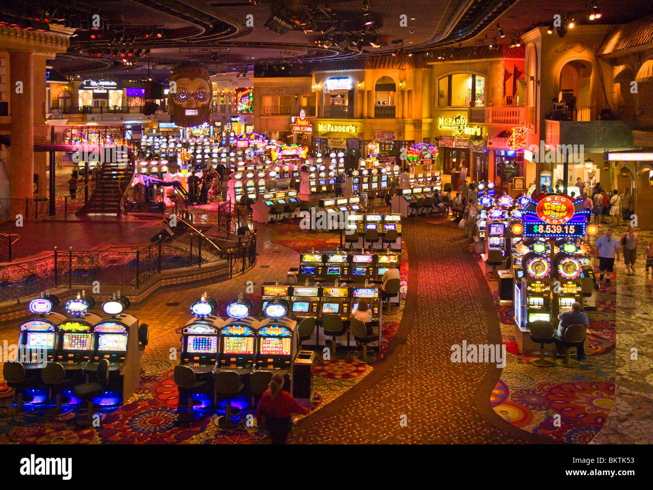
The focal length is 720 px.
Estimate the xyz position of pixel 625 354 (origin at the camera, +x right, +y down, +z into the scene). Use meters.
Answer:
(5.52, 2.02, 13.22)

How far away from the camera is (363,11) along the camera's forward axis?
2430 cm

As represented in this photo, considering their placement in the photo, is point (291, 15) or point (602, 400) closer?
point (602, 400)

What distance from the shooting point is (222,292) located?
1821 cm

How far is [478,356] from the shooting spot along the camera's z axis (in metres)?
13.2

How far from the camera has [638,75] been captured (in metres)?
25.3

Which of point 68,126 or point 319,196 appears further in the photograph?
point 319,196

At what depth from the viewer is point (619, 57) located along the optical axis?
89.1ft

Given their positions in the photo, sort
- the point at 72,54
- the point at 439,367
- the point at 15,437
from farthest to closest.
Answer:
the point at 72,54 → the point at 439,367 → the point at 15,437

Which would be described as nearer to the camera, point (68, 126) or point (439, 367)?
point (439, 367)

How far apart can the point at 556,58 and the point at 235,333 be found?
21.8 metres

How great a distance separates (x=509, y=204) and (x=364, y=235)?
5001 millimetres

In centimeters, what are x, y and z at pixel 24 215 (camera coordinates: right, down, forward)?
(-1113, -110, 2642)

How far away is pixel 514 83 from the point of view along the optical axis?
120ft

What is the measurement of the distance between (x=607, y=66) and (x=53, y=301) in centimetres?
2346

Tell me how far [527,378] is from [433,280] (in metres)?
7.50

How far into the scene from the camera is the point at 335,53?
41.2m

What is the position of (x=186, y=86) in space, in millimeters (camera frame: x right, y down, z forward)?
(-5874, -6659, 30116)

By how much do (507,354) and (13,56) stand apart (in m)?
21.7

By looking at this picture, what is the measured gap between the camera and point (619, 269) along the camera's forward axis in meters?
20.6

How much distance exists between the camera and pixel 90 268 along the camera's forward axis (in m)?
18.4

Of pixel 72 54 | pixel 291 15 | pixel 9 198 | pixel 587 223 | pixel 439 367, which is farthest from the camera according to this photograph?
pixel 72 54

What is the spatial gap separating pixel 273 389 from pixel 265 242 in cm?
1647
